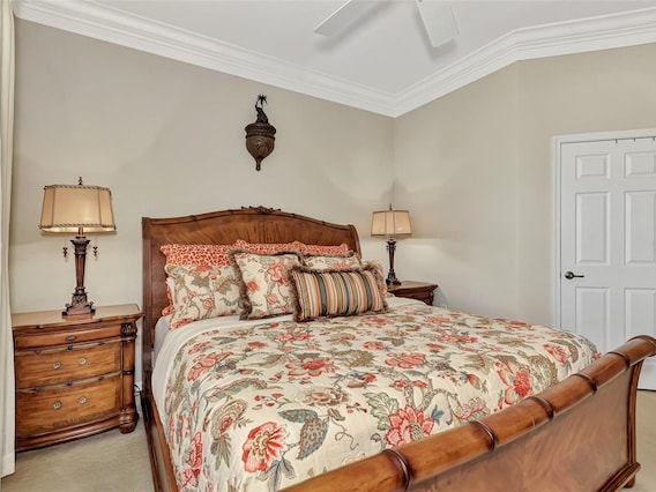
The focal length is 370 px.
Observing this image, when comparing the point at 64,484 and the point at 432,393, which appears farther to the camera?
the point at 64,484

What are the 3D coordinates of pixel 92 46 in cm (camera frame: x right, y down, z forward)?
(-174, -147, 270)

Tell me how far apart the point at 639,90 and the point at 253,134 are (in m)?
3.20

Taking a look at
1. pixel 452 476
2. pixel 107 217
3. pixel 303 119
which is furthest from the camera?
pixel 303 119

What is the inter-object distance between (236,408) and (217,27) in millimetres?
2931

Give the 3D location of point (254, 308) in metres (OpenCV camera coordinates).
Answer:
(-0.46, 0.39, 2.30)

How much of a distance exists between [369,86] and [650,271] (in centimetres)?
306

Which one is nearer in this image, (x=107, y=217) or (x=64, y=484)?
(x=64, y=484)

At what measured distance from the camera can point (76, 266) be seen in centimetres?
237

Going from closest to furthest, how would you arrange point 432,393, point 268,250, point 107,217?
point 432,393
point 107,217
point 268,250

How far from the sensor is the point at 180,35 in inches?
116

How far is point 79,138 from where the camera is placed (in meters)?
2.63

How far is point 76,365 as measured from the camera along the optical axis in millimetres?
2175

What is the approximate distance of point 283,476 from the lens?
89cm

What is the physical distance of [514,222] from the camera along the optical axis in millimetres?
3313

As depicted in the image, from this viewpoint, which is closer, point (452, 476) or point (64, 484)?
point (452, 476)

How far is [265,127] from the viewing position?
3.30 meters

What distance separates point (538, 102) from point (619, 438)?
271 cm

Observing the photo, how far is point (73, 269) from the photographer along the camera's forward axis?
2.59m

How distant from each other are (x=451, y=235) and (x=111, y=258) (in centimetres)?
311

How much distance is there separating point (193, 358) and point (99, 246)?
1622 millimetres

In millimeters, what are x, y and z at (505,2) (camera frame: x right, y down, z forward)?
(1305, -1793, 2739)

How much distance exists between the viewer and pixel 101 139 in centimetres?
271
